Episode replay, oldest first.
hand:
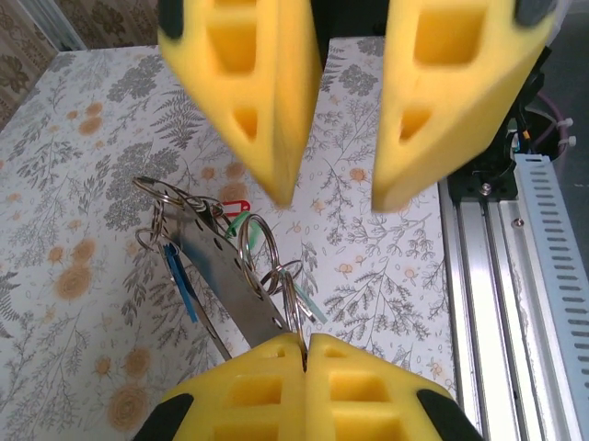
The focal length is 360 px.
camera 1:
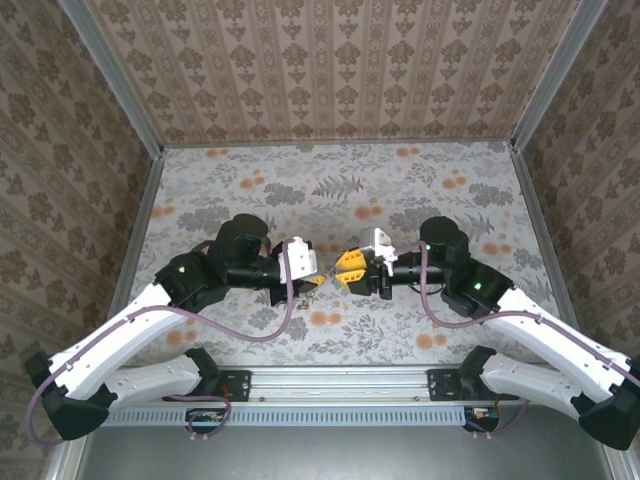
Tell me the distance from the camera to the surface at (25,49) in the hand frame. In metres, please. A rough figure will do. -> Depth: 0.69 m.
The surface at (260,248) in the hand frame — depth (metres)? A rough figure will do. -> Roughly 0.42 m from the viewpoint.
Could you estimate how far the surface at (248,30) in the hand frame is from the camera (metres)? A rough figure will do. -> 0.07 m from the camera.
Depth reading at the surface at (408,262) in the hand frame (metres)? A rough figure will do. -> 0.39 m, roughly.
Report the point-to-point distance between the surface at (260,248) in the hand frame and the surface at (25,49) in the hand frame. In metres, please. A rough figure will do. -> Best guess: 0.67 m.
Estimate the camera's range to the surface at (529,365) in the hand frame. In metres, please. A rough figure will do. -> It's 0.32 m away.
